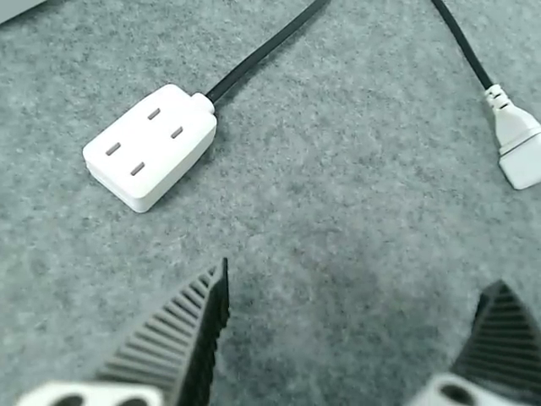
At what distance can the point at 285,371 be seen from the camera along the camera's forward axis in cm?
13.5

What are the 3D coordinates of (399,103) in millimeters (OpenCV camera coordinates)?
(63, -46, 176)

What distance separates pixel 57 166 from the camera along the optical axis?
13.4 centimetres

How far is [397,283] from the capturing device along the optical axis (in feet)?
0.500

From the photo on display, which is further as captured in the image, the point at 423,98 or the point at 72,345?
the point at 423,98

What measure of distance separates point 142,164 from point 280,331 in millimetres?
75

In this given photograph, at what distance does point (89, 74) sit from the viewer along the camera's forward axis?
0.145 metres

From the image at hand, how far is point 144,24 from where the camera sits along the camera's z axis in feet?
0.515

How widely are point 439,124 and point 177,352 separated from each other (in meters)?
0.153

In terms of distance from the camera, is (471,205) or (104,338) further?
(471,205)

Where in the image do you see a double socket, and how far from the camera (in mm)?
(151, 144), 130 mm

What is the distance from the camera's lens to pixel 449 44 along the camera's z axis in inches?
7.66

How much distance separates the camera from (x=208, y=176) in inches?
5.69

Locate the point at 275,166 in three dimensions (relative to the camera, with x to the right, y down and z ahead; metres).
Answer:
(0.005, -0.015, 0.152)

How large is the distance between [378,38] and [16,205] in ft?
0.551

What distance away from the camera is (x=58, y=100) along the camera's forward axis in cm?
14.0

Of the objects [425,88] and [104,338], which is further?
[425,88]

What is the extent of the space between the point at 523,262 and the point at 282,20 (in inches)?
5.98
